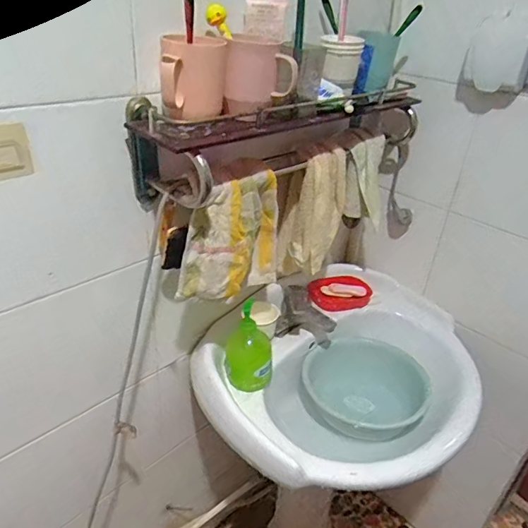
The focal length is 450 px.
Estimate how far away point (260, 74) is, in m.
0.572
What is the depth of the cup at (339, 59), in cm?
74.4
